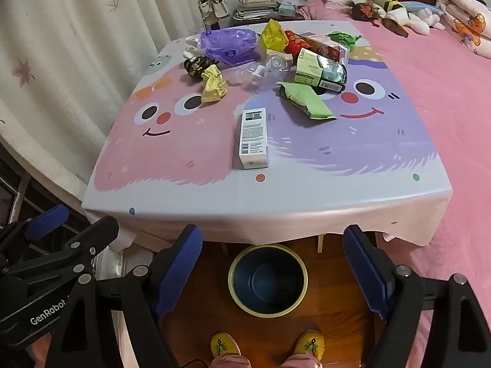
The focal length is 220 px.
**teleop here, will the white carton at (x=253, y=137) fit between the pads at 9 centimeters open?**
yes

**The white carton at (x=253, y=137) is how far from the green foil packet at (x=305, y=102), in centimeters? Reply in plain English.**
Taking depth into account, the green foil packet at (x=305, y=102) and the white carton at (x=253, y=137) are 10.2 centimeters apart.

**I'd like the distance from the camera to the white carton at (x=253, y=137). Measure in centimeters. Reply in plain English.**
From the viewpoint of this photo, the white carton at (x=253, y=137) is 29.9 centimeters away.

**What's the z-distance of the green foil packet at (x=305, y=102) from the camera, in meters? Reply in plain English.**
Measured from the camera, the green foil packet at (x=305, y=102) is 0.329 meters away.

